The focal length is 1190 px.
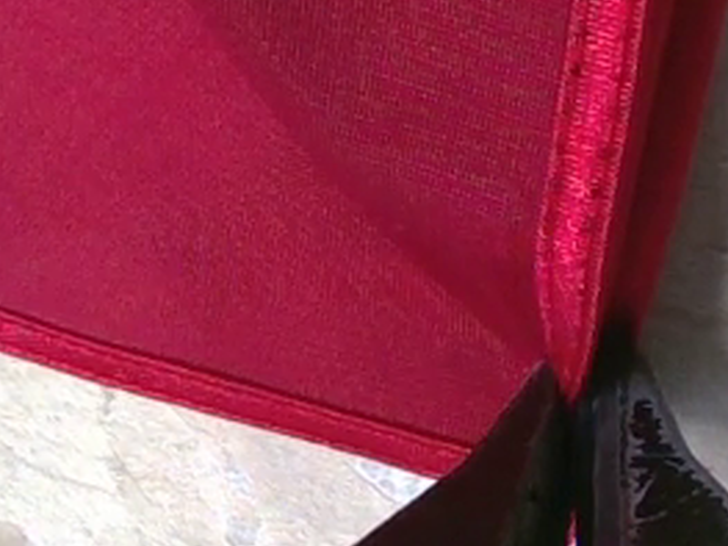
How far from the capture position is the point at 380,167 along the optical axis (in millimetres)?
148

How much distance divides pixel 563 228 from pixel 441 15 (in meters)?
0.028

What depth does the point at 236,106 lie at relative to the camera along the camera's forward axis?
0.512 feet

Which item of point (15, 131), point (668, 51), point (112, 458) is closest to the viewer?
point (668, 51)

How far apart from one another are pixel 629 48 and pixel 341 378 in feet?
0.214

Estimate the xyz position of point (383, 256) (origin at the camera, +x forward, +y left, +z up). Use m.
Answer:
(0.157, -0.003, 0.002)

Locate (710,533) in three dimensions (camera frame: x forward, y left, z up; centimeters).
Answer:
(9.1, -2.7, -2.0)

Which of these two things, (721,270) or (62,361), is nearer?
(721,270)

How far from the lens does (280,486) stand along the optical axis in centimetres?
18.7

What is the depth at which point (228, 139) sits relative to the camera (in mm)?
159

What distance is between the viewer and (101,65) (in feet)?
0.535

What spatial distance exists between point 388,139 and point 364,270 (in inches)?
0.81

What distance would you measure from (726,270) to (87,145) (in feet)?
0.284

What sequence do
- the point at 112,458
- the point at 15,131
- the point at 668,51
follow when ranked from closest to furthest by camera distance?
the point at 668,51 < the point at 15,131 < the point at 112,458

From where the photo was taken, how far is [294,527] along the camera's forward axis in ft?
0.623

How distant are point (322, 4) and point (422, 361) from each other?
0.049 meters

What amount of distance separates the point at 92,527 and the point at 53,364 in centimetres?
3.4

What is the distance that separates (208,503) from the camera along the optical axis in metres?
0.195

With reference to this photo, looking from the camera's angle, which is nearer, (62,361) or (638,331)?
(638,331)

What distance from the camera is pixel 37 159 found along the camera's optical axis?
0.175 metres

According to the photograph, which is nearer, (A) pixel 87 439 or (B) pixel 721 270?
(B) pixel 721 270

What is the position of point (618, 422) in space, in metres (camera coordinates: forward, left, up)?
(0.121, -0.026, -0.015)

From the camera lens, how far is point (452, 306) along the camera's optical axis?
0.510ft
